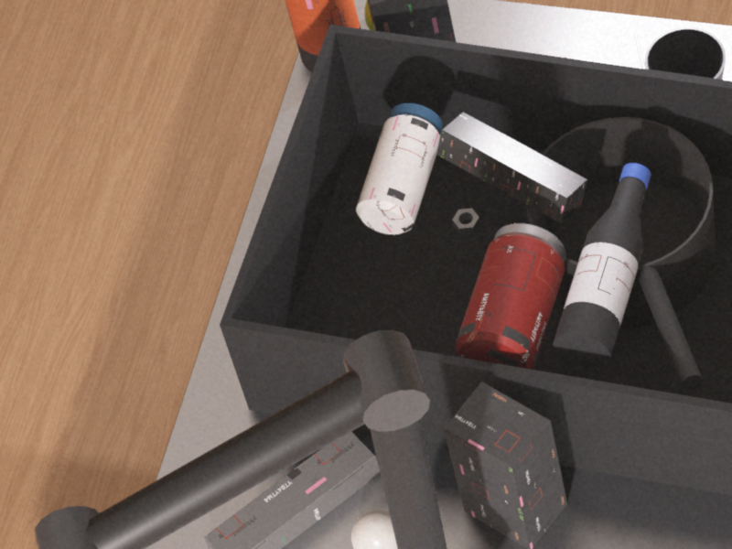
How far back from the lens is the pot at 662,215? Report lengths in m. Reply in plain English. -> The camera is 3.52 metres from the pot at 662,215.
Need the closer of the nut at 464,216 and the spot at pixel 146,195 to the camera. Reply in plain English. -> The nut at 464,216, by the look of it.
Please report the distance between the lens and the jar at 512,297. Report lengths in m. Reply in plain English. -> It's 3.28 metres away.
How far away from the viewer does the spot at pixel 483,402 sit? Report lengths in m. Reply in plain English. -> I'd say 3.23 metres.
Estimate how far from the lens the spot at pixel 354,258 is. Report lengths in m. Reply in plain English. -> About 3.55 metres from the camera.
Find the real distance, not the image one, between the jar at 512,297 and the spot at pixel 180,498. Report lengths in m. Reply in plain English. -> Estimated: 0.59 metres.
Please tell me the depth of the spot at pixel 544,468 as seen from the camera. Report lengths in m. Reply in plain English. -> Roughly 3.25 metres from the viewpoint.
What's the camera-distance offset of the spot at pixel 265,135 beyond the spot at pixel 360,440? Report lengths in m. Reply in plain English. -> 1.17 metres more distance.
